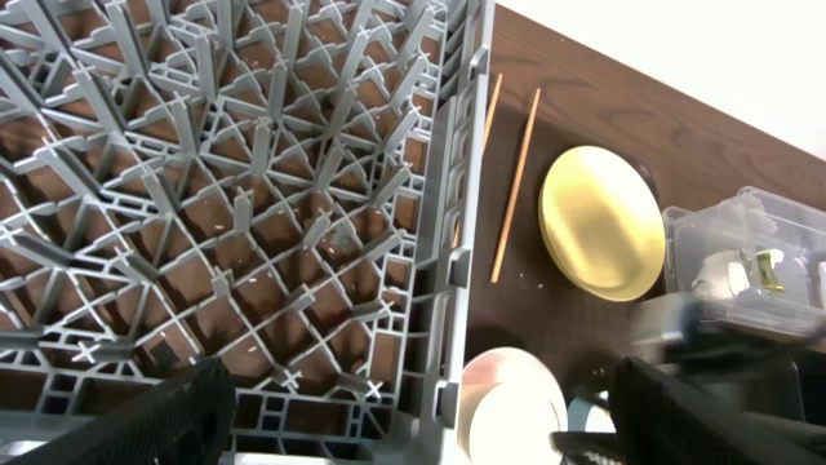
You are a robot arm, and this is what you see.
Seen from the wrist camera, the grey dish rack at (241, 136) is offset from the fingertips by 5.8 in left.
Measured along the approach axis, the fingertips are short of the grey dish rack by 11.0 in.
